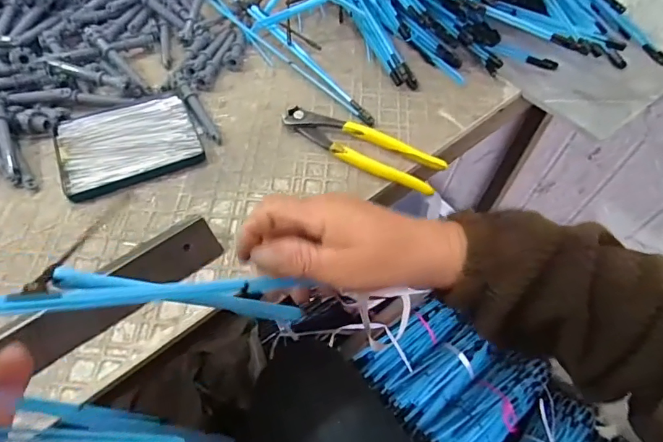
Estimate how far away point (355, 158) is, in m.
0.435
